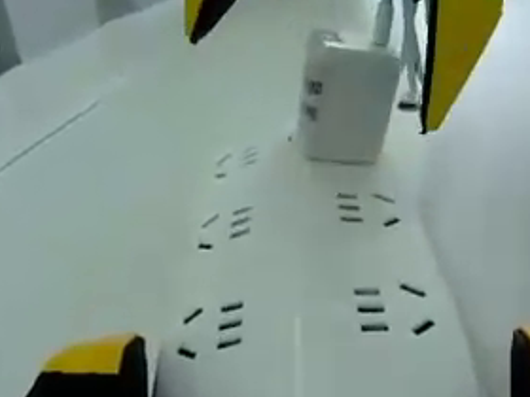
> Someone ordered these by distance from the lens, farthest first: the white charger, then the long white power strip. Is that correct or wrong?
correct
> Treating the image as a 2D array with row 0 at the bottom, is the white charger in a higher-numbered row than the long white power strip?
yes
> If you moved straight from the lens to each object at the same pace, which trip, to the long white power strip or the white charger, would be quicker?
the long white power strip
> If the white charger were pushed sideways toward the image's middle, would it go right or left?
left
